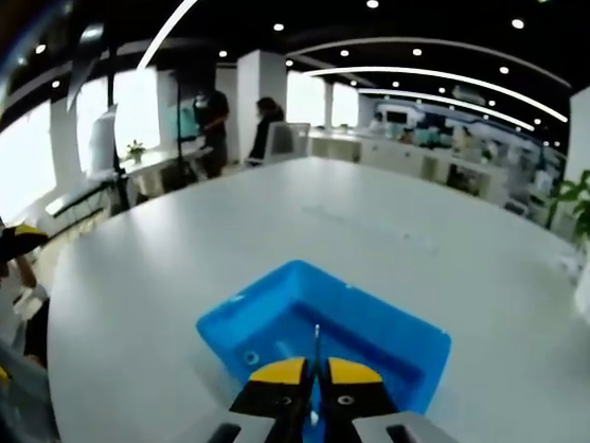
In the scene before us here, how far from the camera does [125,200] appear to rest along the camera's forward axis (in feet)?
2.215

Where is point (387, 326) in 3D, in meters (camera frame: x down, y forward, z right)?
(0.090, 0.166, 0.079)

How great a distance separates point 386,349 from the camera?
0.169m

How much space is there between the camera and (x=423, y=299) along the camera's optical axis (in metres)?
0.239

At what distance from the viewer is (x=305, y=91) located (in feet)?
14.697

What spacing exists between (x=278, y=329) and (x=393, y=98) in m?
5.951

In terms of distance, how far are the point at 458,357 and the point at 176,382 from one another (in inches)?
11.10

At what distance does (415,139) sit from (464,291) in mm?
4591

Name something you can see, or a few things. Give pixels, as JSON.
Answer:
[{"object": "tweezers", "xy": [317, 347]}]

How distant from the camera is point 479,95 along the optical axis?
9.764ft

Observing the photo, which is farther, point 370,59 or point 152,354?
point 370,59

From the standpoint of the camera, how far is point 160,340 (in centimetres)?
18.8

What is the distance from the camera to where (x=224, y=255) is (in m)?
0.339

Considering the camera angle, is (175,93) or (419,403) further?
(175,93)

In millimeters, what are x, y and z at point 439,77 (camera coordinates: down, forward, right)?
(-3260, 3380, 2952)

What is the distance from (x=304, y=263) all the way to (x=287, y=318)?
62mm

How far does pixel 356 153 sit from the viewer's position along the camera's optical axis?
327.0cm

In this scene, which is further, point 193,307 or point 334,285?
point 193,307
